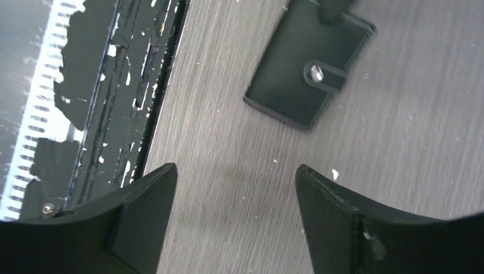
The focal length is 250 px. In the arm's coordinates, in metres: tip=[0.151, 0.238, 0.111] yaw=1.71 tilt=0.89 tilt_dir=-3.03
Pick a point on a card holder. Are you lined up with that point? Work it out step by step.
Card holder: at (313, 49)
Going straight down, the gripper lands at: (232, 159)
Offset right in the image ~ 0.068 m
Offset up in the image ~ 0.095 m
Image right, in the arm's axes = (cos(yaw), sin(yaw)) = (cos(1.71), sin(1.71)) = (-0.139, 0.990)
Image up, in the arm's axes = (-sin(yaw), cos(yaw)) = (-0.990, -0.139)
Move = offset right * image right + offset up * image up = 0.068 * (-0.139, 0.990) + 0.095 * (-0.990, -0.139) = (-0.104, 0.054) m
New position = tip + move = (0.151, 0.238) + (-0.104, 0.054) = (0.047, 0.292) m
Length of the move = sqrt((-0.104)**2 + 0.054**2) = 0.117 m
Lined up (within 0.02 m)? 0.117 >= 0.02, so no
